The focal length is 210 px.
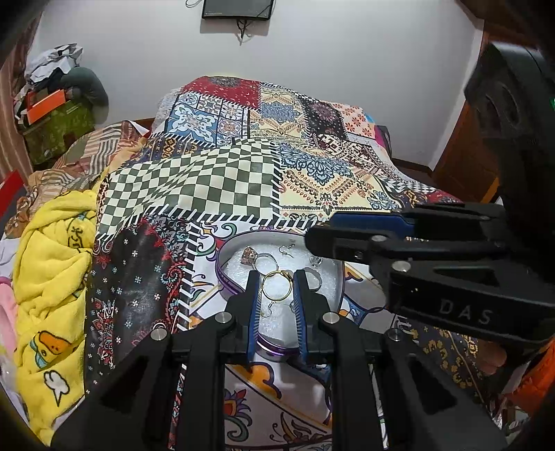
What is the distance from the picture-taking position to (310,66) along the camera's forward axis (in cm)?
111.2

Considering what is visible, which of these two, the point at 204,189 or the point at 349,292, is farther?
the point at 204,189

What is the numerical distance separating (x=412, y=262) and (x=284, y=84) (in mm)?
1469

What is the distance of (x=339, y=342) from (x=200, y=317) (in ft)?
0.39

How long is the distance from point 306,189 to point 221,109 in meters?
0.42

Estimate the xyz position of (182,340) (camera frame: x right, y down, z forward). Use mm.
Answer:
(-36, 44, 66)

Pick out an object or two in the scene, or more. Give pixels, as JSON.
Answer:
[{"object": "thin silver ring", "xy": [265, 258]}, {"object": "gold ring", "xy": [276, 285]}]

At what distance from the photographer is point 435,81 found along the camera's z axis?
114.7 centimetres

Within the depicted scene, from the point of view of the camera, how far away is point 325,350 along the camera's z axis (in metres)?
0.07

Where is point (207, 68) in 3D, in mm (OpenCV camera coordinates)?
(-442, -973, 1025)

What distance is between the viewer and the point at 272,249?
175mm

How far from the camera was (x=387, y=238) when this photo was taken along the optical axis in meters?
0.09

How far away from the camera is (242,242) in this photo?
0.17m

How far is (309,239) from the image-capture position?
0.412ft

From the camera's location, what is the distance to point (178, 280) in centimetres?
16.4

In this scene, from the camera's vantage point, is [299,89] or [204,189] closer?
[204,189]

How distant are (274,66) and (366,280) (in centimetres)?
139.1

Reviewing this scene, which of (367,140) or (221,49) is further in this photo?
(221,49)
